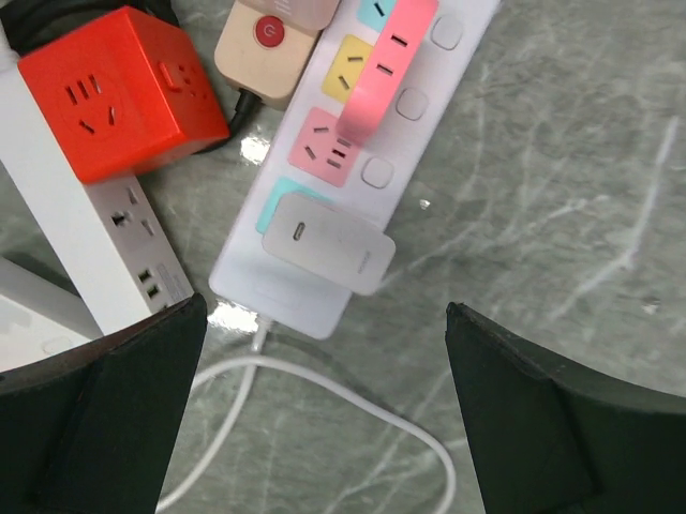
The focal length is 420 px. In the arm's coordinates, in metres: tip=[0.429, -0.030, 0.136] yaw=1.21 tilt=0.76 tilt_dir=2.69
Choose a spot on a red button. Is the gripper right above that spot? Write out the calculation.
Red button: pixel (270, 31)
Going straight down, the gripper lands at: (319, 270)
Gap right in the picture ≈ -0.026 m
Gap up in the picture ≈ 0.128 m
Picture right, in the arm's axes = (cos(yaw), sin(yaw)) = (cos(1.21), sin(1.21)) = (0.353, 0.936)
Picture up, in the arm's axes = (-sin(yaw), cos(yaw)) = (-0.936, 0.353)
Move = gap right × picture right + gap up × picture up = -0.026 × (0.353, 0.936) + 0.128 × (-0.936, 0.353) = (-0.129, 0.021) m
Goal = tip + move = (0.429, -0.030) + (-0.129, 0.021) = (0.300, -0.009) m
Distance to move = √((-0.129)² + 0.021²) = 0.131 m
Lined up (within 0.02 m)? 0.131 ≥ 0.02, so no
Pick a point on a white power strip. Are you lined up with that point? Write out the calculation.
White power strip: pixel (301, 300)
Going straight down, the gripper lands at: (319, 270)
Gap right in the picture ≈ -0.010 m
Gap up in the picture ≈ -0.018 m
Picture right, in the arm's axes = (cos(yaw), sin(yaw)) = (cos(1.21), sin(1.21)) = (0.353, 0.936)
Picture up, in the arm's axes = (-sin(yaw), cos(yaw)) = (-0.936, 0.353)
Move = gap right × picture right + gap up × picture up = -0.010 × (0.353, 0.936) + (-0.018) × (-0.936, 0.353) = (0.013, -0.016) m
Goal = tip + move = (0.429, -0.030) + (0.013, -0.016) = (0.442, -0.046) m
Distance to move = √(0.013² + (-0.016)²) = 0.021 m
Lined up (within 0.02 m)? 0.021 ≥ 0.02, so no
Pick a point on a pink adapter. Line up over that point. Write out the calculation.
Pink adapter: pixel (393, 53)
Going straight down, the gripper lands at: (319, 270)
Gap right in the picture ≈ 0.030 m
Gap up in the picture ≈ 0.099 m
Picture right, in the arm's axes = (cos(yaw), sin(yaw)) = (cos(1.21), sin(1.21)) = (0.353, 0.936)
Picture up, in the arm's axes = (-sin(yaw), cos(yaw)) = (-0.936, 0.353)
Move = gap right × picture right + gap up × picture up = 0.030 × (0.353, 0.936) + 0.099 × (-0.936, 0.353) = (-0.082, 0.063) m
Goal = tip + move = (0.429, -0.030) + (-0.082, 0.063) = (0.347, 0.033) m
Distance to move = √((-0.082)² + 0.063²) = 0.103 m
Already lined up (within 0.02 m)? 0.103 ≥ 0.02, so no
